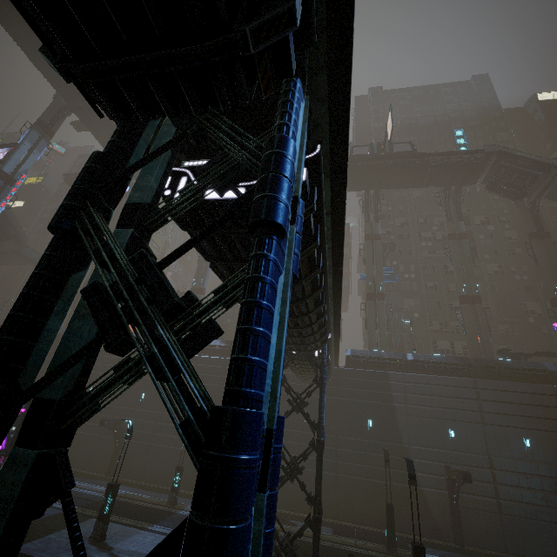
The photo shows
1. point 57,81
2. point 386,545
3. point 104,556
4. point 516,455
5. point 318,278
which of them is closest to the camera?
point 318,278

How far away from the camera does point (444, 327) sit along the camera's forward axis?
39094mm

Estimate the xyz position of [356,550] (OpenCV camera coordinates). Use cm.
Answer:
(483, 1688, 1728)

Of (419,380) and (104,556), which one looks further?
(419,380)

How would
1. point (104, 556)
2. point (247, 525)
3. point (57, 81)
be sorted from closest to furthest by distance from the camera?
1. point (247, 525)
2. point (104, 556)
3. point (57, 81)

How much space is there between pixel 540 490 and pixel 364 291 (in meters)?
30.8

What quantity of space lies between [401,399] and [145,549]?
2136 cm

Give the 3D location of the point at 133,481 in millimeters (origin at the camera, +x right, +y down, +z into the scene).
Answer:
(-13471, 18892, 25891)

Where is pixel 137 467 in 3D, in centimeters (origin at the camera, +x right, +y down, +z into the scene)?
(-1356, 1827, 2688)

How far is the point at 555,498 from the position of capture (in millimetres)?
20656

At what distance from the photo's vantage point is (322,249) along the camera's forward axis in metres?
8.51

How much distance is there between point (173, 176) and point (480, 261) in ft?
158

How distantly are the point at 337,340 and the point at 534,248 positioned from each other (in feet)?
105

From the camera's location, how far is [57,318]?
3.24 meters

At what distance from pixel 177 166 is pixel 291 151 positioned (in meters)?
3.97

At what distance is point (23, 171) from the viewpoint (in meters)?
33.7

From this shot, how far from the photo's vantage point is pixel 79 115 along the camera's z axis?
3894 cm

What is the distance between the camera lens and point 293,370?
22.3 m

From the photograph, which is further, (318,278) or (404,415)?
(404,415)

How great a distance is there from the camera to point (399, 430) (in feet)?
80.4

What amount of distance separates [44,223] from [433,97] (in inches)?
3563

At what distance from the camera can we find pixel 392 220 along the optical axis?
4594 cm

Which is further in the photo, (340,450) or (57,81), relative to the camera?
(57,81)
